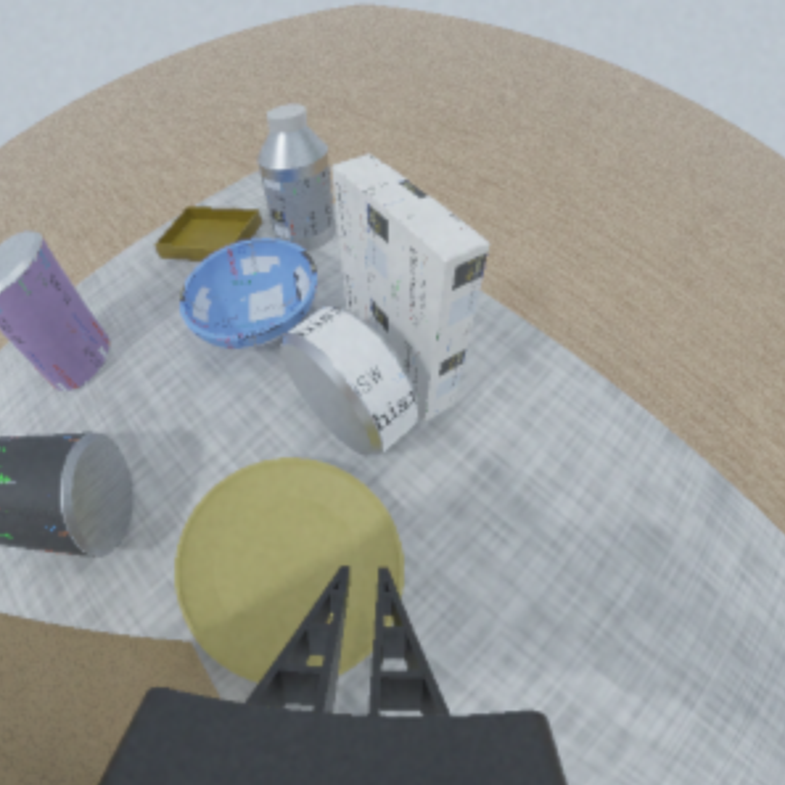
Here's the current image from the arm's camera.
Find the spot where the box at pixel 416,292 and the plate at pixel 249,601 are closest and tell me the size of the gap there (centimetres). 5.9
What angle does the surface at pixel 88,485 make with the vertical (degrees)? 0
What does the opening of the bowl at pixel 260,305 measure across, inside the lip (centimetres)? 9.8
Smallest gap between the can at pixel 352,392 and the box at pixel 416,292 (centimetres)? 1.4
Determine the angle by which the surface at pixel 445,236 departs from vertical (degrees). 89
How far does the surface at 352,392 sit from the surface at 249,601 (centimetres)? 13.3
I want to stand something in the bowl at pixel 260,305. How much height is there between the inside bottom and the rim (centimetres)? 3.3
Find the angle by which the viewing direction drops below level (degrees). 58
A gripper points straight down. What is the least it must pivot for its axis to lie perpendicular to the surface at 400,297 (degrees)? 90
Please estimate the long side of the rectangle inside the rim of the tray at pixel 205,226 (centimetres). 8.4
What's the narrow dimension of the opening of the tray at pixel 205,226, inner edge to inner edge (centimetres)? 6.0
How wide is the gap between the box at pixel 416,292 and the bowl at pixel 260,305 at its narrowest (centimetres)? 2.3
